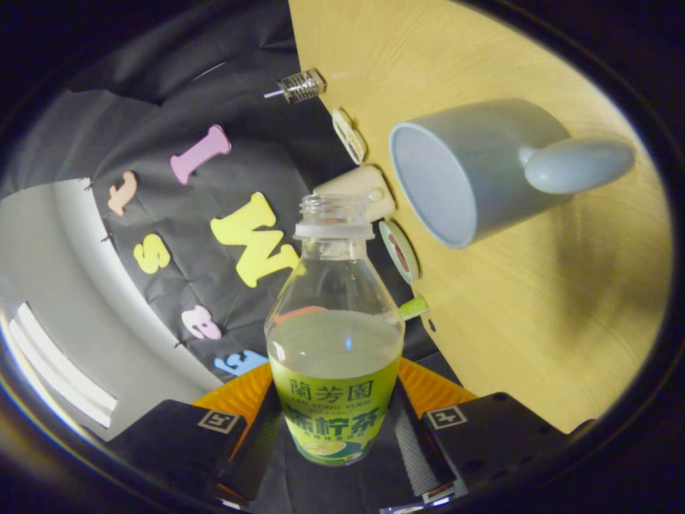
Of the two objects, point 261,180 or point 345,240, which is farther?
point 261,180

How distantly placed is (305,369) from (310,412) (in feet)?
0.104

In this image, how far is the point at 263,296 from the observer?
93.2 centimetres

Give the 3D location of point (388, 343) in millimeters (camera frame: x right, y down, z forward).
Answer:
(20, 41, 89)

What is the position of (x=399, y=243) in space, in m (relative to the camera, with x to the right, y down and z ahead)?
(0.125, -0.035, 0.489)

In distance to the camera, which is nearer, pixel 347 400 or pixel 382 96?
pixel 347 400

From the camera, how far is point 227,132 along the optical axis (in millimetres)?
638

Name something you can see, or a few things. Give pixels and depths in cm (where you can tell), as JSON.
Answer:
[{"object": "grey cup", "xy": [472, 171], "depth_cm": 5.9}, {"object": "wooden table", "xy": [550, 321]}, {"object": "uncapped juice bottle", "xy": [334, 335], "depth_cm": 8.4}]

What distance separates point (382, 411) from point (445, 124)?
153 millimetres

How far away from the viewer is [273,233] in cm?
81.1

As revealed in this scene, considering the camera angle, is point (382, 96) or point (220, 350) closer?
point (382, 96)

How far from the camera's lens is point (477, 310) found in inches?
13.71

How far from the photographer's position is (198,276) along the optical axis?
89.0 centimetres

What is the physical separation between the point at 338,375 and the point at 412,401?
0.132 feet

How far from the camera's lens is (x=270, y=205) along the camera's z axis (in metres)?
0.763

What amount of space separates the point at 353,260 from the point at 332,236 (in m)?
0.014

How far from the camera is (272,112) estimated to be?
60.6 centimetres

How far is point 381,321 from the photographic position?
90 mm
